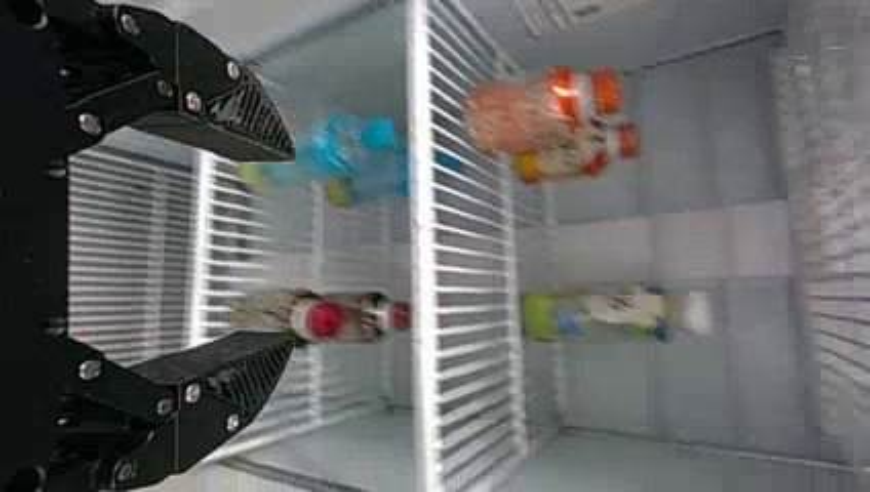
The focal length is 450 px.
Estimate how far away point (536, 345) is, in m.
0.62
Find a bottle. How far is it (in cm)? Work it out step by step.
Position in the image: (526, 115)
Edge pixels: (466, 127), (620, 91)
Apparent size = sqrt((620 - 466)**2 + (127 - 91)**2) = 158 px
Physical size ~ 13.1 cm
Depth = focal length * physical size / apparent size = 450 * 13.1 / 158 = 37.3 cm
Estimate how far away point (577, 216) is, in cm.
63.0
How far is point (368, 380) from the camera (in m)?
0.72
